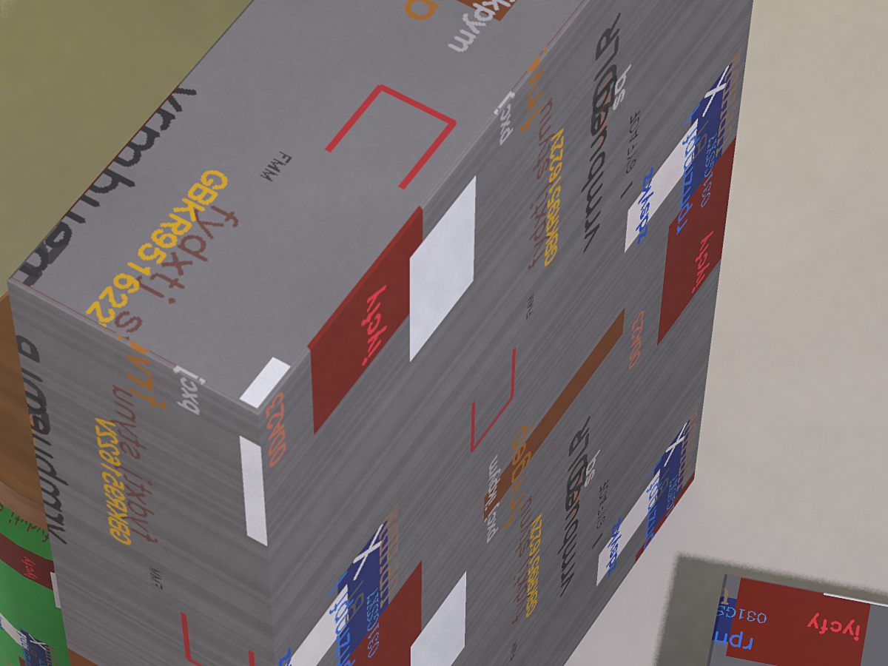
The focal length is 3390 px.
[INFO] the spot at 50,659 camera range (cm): 85.9
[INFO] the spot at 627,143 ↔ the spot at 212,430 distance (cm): 15.1
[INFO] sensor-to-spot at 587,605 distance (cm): 90.4
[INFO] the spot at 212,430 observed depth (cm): 63.3
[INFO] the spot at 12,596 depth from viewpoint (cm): 84.4
